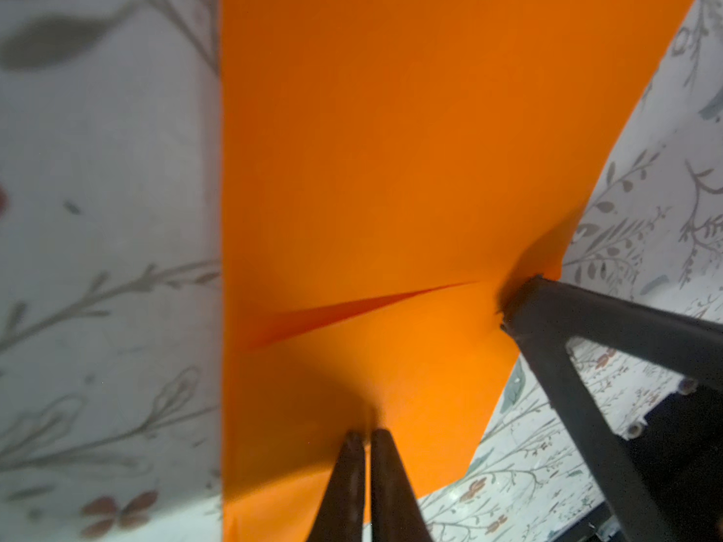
Between point 393,306 and point 174,196, the lens is nearest to point 174,196.
Along the camera's viewing axis, point 511,251 is 0.088 metres out.
The difference in camera distance, point 517,259 minus point 221,357, is 0.025 metres.
